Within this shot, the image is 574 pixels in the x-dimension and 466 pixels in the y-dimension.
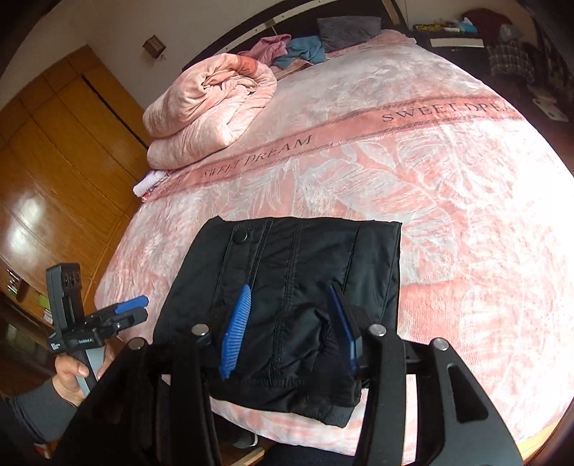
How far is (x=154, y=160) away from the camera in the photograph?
953 mm

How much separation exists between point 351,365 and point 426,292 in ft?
0.582

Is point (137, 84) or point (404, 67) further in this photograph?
point (137, 84)

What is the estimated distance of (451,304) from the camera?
17.0 centimetres

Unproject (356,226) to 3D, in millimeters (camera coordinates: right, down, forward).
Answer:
(66, -9, 204)

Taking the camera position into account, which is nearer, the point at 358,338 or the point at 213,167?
the point at 358,338

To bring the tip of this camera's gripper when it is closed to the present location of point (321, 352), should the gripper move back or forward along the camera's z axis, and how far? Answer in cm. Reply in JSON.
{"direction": "forward", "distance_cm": 2.1}

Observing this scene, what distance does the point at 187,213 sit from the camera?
0.593m

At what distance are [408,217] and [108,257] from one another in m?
2.365

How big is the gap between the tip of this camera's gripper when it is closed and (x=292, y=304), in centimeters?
5.5

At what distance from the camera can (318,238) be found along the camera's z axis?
0.686 ft

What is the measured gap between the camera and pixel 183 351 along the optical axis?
64mm

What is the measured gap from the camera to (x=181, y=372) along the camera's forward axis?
54mm

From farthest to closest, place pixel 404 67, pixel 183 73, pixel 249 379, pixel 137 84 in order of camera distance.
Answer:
1. pixel 137 84
2. pixel 183 73
3. pixel 404 67
4. pixel 249 379

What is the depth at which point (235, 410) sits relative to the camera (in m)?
0.209

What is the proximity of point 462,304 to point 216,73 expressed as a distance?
99.8cm

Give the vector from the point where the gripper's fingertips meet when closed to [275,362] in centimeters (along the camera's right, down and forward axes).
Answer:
(-1.1, 6.7, 2.7)

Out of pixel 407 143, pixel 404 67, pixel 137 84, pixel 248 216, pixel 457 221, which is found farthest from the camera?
pixel 137 84

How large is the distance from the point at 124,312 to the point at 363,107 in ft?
2.038

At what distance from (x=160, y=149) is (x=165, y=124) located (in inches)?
6.40

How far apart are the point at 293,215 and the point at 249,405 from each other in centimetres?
28.6

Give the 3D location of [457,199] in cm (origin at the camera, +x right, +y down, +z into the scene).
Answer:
(22.4, -4.7, 22.5)

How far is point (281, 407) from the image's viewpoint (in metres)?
0.141

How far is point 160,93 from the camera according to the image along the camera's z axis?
1.784 metres

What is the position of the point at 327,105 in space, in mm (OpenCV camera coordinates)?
(117, -386, 565)

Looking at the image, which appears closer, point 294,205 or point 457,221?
point 457,221

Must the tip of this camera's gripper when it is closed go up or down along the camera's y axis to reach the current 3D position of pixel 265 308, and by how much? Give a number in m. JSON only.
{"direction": "down", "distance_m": 0.029}
